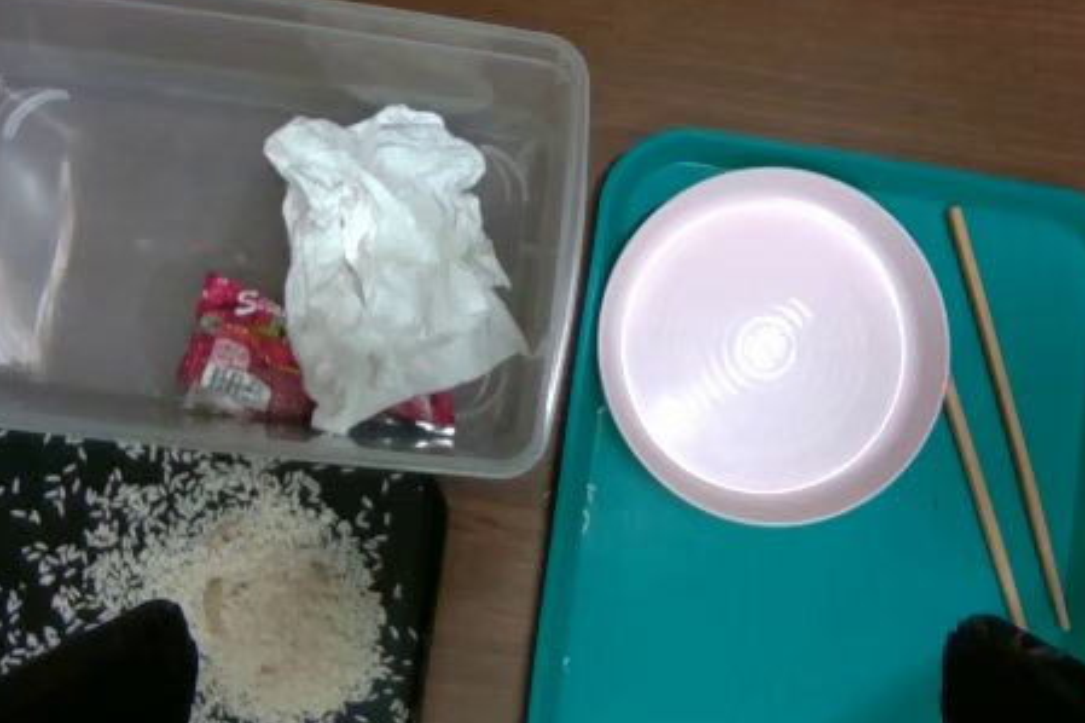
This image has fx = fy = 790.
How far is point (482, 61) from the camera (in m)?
0.342
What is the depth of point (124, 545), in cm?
39.7
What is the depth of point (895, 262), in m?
0.421
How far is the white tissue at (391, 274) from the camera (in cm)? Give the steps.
Physical size ≈ 13.6 cm
Endpoints: (358, 125), (418, 394)
Apparent size = √((418 − 358)² + (394 − 125)²) = 276 px
Depth = focal length × physical size ÷ apparent size = 790 × 13.6 ÷ 276 = 38.9 cm
